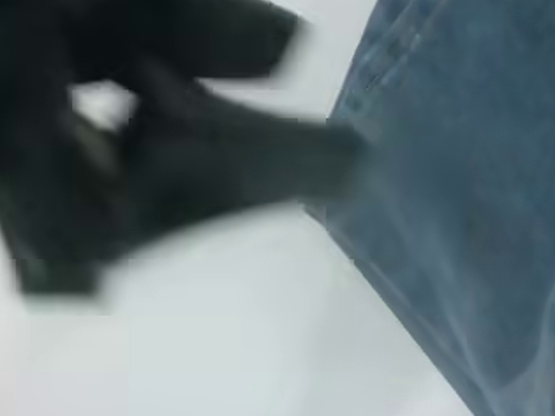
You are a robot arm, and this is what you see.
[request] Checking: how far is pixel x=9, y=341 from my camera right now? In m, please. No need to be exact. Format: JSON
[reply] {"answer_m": 0.72}
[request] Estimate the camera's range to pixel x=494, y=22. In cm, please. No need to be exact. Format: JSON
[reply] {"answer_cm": 41}
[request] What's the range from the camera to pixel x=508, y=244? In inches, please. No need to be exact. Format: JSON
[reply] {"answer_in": 15}
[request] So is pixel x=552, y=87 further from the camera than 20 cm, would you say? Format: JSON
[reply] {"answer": true}
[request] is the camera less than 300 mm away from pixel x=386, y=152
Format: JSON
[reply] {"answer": false}
